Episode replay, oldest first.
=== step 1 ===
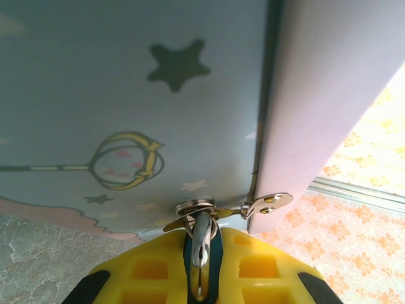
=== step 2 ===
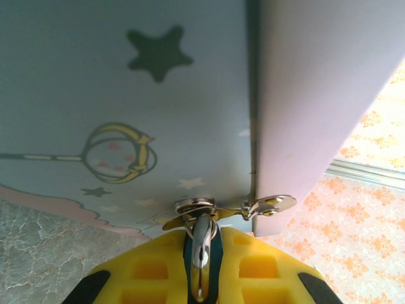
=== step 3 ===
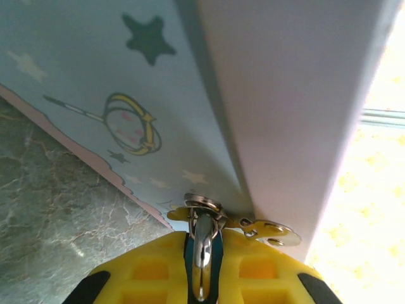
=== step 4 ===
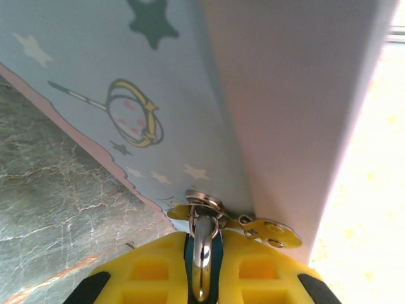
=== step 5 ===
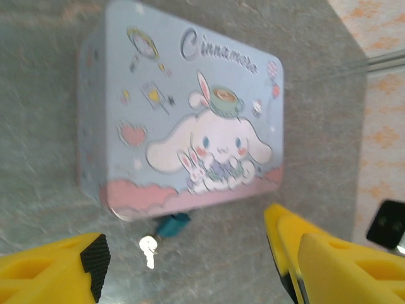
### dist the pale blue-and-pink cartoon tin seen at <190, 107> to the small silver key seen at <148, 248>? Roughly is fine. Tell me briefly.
Just about 145 millimeters.

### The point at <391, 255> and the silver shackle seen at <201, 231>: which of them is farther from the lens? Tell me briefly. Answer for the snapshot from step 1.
the point at <391, 255>

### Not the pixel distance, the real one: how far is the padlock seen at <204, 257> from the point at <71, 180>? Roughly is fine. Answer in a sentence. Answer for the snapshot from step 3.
They're about 56 millimeters apart.

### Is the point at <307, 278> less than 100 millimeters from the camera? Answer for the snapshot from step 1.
Yes.

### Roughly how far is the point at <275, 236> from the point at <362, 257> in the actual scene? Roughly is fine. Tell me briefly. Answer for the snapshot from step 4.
Estimated: 618 millimeters.

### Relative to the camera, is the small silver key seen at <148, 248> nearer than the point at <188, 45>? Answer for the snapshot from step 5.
No.

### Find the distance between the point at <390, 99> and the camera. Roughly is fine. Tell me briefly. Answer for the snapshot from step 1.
Roughly 497 millimeters.

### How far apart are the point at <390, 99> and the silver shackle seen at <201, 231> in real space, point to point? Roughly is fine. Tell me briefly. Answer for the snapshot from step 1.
Just about 591 millimeters.

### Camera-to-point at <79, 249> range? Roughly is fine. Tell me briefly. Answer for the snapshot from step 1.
About 176 millimeters.

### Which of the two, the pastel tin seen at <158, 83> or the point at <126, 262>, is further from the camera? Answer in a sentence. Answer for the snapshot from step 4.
That would be the point at <126, 262>.

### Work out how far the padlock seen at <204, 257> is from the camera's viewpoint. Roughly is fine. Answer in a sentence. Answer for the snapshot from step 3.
The camera is 63 millimeters from the padlock seen at <204, 257>.

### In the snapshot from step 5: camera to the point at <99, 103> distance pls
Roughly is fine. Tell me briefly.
Roughly 146 millimeters.

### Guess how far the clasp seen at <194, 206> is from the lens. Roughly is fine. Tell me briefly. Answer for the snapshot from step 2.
80 millimeters from the camera.

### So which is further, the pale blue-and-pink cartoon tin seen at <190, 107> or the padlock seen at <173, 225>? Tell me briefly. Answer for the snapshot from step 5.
The padlock.

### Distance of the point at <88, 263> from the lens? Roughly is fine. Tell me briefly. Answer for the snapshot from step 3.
102 millimeters.

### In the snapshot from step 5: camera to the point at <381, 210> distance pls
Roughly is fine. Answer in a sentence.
The point at <381, 210> sits about 219 millimeters away.

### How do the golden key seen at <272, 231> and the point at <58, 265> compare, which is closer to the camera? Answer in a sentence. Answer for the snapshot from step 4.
I'd say the golden key seen at <272, 231>.

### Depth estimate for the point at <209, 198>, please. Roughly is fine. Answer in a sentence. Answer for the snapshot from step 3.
It's roughly 76 millimeters from the lens.

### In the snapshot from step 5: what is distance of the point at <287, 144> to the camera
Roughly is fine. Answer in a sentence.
I'd say 392 millimeters.

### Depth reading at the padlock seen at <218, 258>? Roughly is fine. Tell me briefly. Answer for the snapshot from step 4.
70 millimeters or so.

